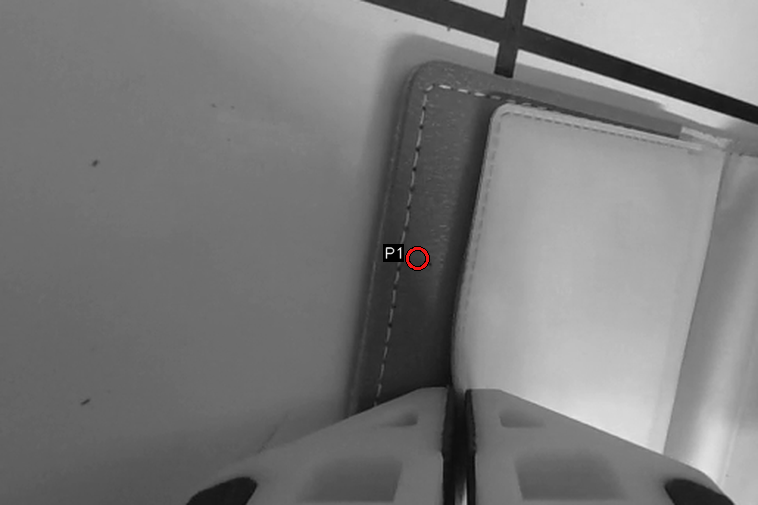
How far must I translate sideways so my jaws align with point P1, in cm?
Left: 0.7 centimeters.
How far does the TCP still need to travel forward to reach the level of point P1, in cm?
0.6 centimeters.
